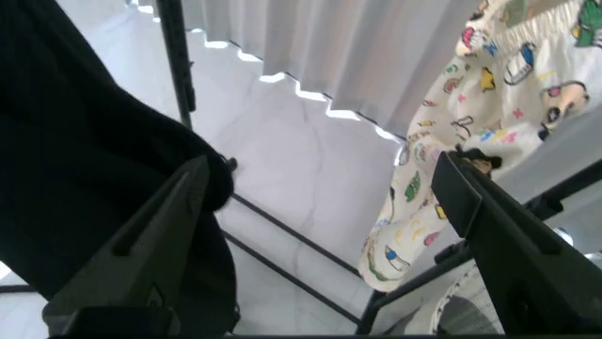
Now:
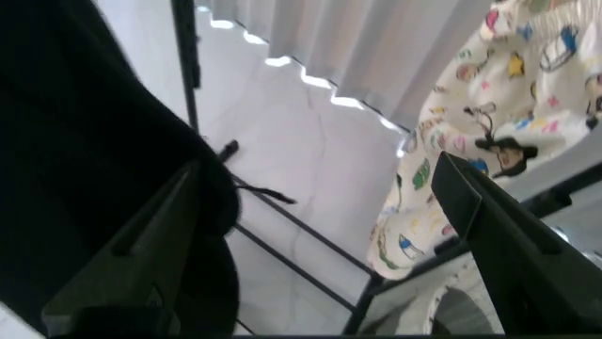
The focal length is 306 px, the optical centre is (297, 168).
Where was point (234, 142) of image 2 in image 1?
[233, 160]
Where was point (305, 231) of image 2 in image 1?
[306, 244]
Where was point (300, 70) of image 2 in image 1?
[295, 85]
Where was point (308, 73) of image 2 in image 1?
[302, 88]
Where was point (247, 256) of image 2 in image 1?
[251, 273]
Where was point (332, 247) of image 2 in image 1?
[334, 259]
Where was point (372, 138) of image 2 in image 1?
[369, 149]
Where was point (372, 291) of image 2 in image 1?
[376, 303]
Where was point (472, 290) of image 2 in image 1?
[476, 297]
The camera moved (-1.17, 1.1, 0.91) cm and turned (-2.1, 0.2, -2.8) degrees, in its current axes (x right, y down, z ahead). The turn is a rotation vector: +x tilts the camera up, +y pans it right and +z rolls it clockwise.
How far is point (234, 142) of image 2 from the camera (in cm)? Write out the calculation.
In image 1: (233, 160)
Lens distortion: small
Corrected for the turn = (233, 160) rotated by (2.1, -0.2, 2.8) degrees = (233, 146)
Parallax in y = 146 − 142 = 4 px, too small to triangulate
Estimated depth ≈ 119.1 cm
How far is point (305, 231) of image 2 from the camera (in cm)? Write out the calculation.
In image 1: (306, 244)
Lens distortion: small
Corrected for the turn = (306, 244) rotated by (2.1, -0.2, 2.8) degrees = (301, 233)
Parallax in x = 301 − 305 = -4 px, too small to triangulate
Estimated depth ≈ 110.3 cm
